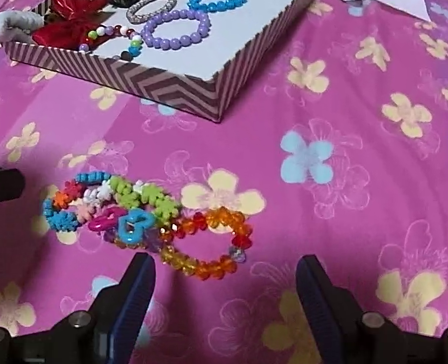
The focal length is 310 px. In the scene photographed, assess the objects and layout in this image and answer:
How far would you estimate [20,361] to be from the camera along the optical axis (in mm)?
60

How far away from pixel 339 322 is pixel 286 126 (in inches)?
5.29

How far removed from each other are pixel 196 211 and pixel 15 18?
301 millimetres

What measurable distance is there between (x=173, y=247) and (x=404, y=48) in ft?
0.843

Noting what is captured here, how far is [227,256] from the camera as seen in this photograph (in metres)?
0.148

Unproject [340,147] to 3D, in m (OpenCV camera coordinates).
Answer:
(0.071, -0.021, 0.176)

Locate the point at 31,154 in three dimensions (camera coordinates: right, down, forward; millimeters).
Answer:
(-153, -22, 207)

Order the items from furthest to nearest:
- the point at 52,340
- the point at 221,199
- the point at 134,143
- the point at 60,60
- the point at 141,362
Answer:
the point at 60,60
the point at 134,143
the point at 221,199
the point at 141,362
the point at 52,340

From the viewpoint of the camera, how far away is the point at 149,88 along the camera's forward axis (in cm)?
19.9

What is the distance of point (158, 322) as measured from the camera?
0.138 metres

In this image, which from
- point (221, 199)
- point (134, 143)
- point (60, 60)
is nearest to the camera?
point (221, 199)

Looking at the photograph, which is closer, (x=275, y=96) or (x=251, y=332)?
(x=251, y=332)

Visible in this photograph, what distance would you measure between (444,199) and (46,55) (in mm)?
340

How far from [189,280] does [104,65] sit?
163 mm

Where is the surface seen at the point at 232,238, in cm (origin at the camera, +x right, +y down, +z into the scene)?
(0.4, 2.9, 15.5)

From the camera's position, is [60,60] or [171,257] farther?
[60,60]

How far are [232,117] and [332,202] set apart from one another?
85 millimetres

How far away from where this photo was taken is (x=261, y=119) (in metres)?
0.193

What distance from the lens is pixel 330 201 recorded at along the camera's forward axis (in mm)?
159

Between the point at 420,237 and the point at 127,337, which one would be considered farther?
the point at 420,237

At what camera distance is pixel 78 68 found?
22.7 centimetres

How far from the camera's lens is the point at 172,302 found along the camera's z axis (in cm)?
14.2

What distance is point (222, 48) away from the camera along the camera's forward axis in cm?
23.7
